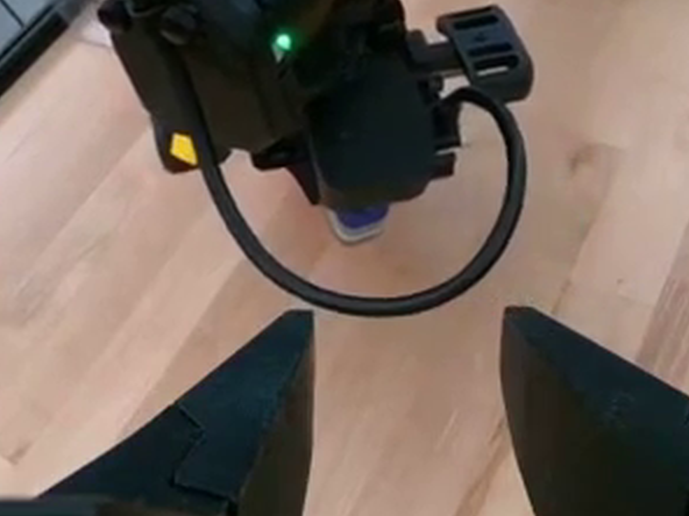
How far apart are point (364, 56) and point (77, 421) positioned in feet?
0.902

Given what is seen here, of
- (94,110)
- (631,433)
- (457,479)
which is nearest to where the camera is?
(631,433)

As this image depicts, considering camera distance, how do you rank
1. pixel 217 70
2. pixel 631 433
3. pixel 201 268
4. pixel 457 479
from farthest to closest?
1. pixel 201 268
2. pixel 457 479
3. pixel 217 70
4. pixel 631 433

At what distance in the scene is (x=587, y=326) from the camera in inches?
15.64

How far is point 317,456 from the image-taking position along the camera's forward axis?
1.289ft

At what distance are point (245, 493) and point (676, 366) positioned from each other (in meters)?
0.359

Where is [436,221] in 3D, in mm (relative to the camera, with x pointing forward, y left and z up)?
(456, -55, 22)

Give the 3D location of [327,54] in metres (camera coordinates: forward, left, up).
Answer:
(0.285, 0.007, 0.078)

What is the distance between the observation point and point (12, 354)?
1.564 feet

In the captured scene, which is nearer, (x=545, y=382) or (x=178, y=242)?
(x=545, y=382)

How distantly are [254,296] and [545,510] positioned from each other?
1.228 ft

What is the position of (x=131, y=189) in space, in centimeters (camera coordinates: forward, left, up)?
(53.2, 15.1, 4.9)

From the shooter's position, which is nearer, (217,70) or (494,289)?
(217,70)

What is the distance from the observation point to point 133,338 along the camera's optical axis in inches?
18.17

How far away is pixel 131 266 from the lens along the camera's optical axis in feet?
1.621

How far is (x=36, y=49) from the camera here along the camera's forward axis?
25.35 inches

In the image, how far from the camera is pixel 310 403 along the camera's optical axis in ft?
0.317

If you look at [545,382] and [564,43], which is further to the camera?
[564,43]

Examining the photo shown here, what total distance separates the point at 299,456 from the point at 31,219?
1.649 ft

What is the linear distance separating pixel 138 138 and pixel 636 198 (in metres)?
0.351

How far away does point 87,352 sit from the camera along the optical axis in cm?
46.4

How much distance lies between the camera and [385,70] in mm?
302

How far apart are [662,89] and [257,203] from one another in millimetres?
269
